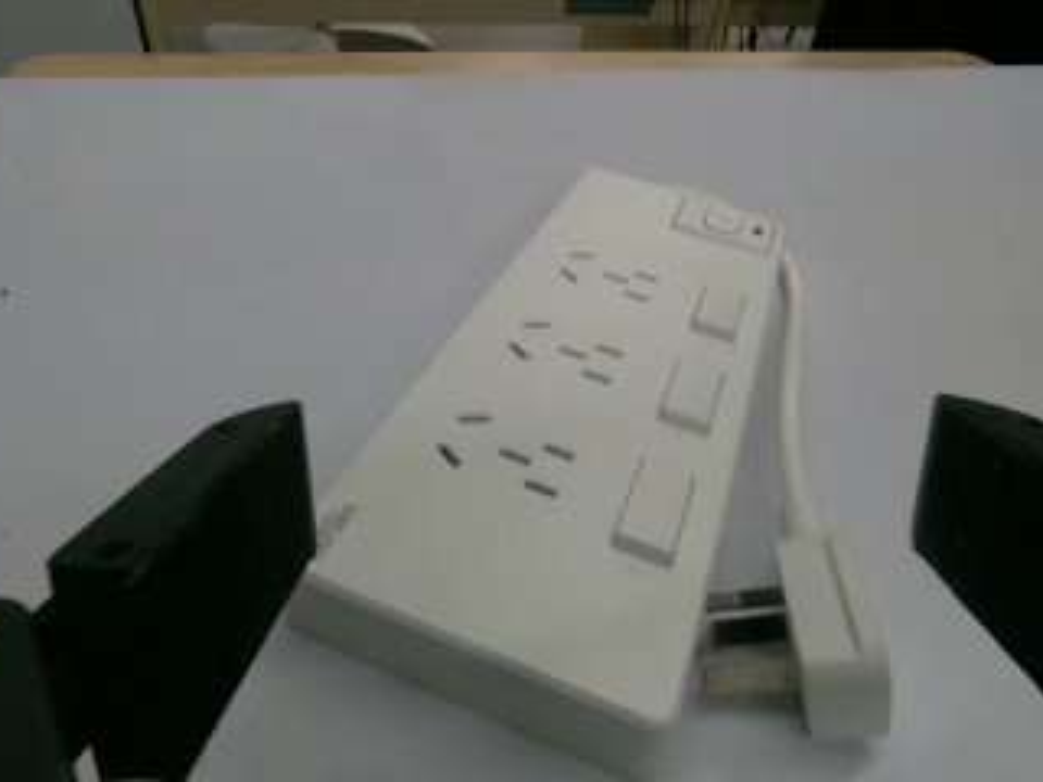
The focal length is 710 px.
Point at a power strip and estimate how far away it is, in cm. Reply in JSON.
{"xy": [506, 578], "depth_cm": 14.7}
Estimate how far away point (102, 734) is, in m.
0.063
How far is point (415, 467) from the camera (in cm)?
16.5
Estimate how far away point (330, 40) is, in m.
1.696
